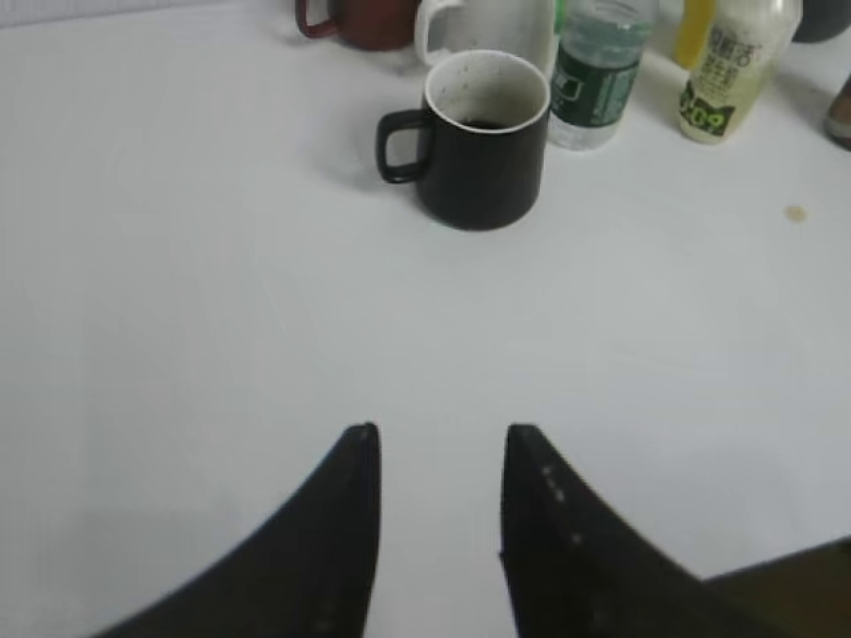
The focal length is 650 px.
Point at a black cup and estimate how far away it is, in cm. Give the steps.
Location: (482, 140)
Edges: (450, 226), (471, 49)
Size in the image = sqrt((471 - 450)^2 + (226 - 49)^2) = 178 px
True size ≈ 11.7 cm
Distance from the camera = focal length * true size / size in the image = 650 * 11.7 / 178 = 42.7 cm
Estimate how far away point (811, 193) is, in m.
0.48
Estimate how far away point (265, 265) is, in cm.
43.1
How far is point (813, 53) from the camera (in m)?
0.59
